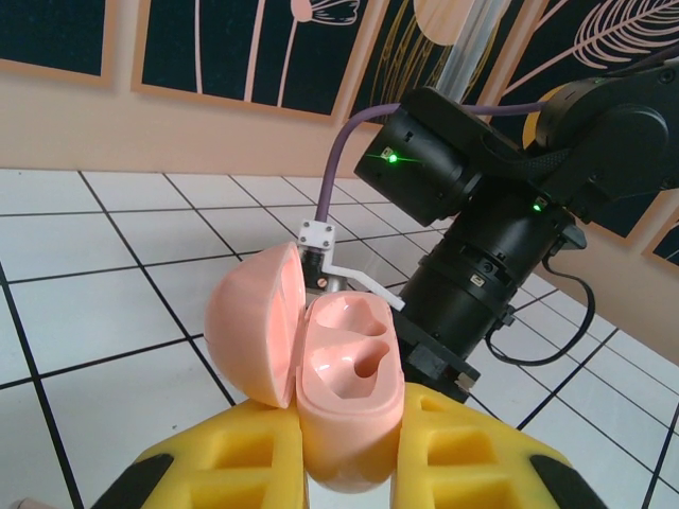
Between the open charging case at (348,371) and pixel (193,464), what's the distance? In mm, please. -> 35 mm.
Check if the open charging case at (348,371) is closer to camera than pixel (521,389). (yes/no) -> Yes.
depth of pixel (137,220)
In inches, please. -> 17.5 in.
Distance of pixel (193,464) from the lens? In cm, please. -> 6.1 cm.
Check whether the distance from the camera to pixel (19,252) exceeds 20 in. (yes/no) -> No.
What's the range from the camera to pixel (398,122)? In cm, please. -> 23.9 cm.
